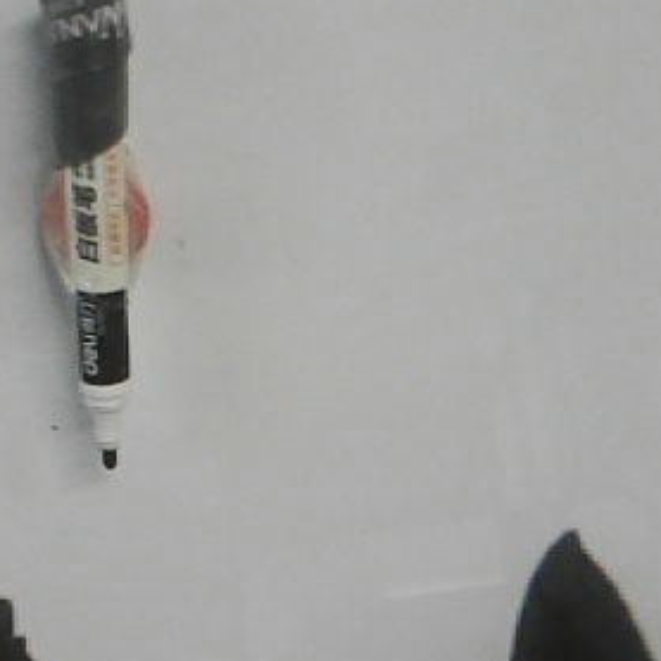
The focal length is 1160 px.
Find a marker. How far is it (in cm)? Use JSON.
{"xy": [91, 208], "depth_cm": 30.7}
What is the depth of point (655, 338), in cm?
37.4
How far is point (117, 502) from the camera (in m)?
0.372
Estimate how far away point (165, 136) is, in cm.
32.6
